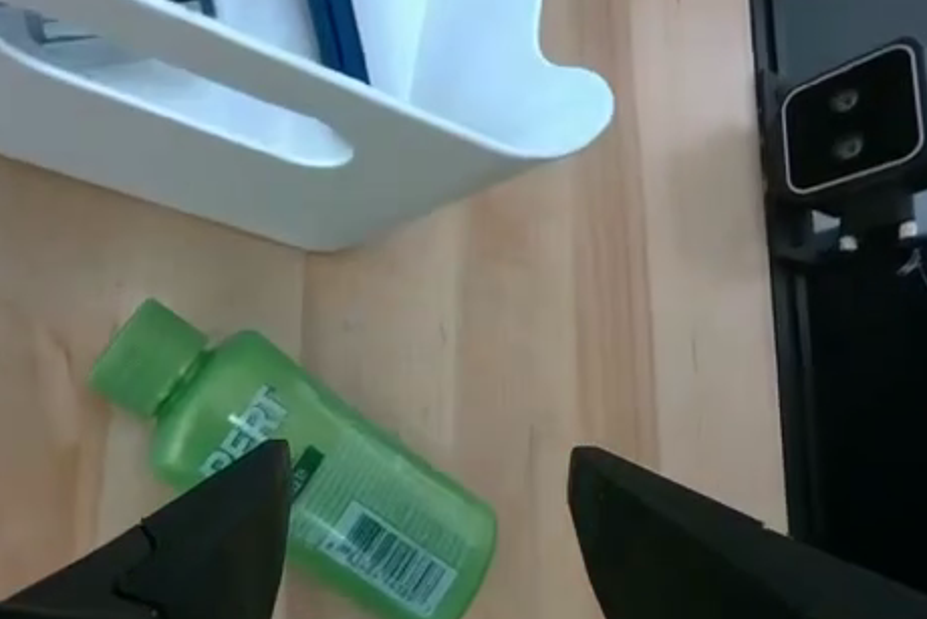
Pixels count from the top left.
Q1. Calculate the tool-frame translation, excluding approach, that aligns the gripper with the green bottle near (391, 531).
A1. Left by 0.6 centimeters, down by 2.7 centimeters.

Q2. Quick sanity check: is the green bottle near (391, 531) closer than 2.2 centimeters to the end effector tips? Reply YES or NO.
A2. NO.

